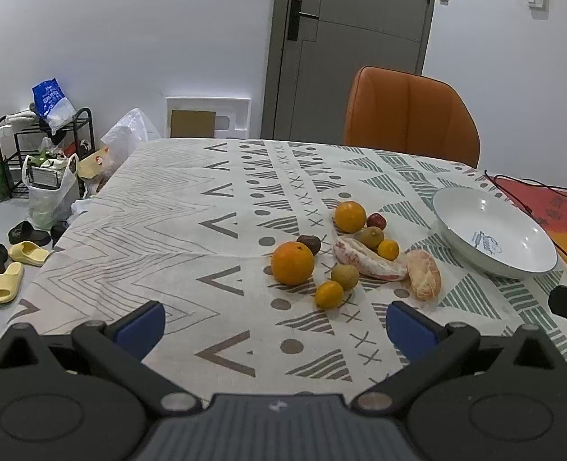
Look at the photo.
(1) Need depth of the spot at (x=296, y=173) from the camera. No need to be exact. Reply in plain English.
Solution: 0.5 metres, roughly.
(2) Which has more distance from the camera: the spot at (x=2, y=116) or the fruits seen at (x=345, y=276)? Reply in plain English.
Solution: I'd go with the spot at (x=2, y=116).
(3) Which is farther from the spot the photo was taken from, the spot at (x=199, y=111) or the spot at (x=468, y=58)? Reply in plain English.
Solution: The spot at (x=199, y=111) is farther.
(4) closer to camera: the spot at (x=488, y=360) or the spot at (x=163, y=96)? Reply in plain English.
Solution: The spot at (x=488, y=360) is the nearer one.
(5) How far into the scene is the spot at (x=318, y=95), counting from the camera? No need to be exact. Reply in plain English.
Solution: 1.8 metres or so.
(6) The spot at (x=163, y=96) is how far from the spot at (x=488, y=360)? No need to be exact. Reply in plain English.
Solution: About 1.9 metres.
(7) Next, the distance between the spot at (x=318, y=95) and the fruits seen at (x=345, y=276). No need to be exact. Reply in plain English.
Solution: Looks like 1.7 metres.
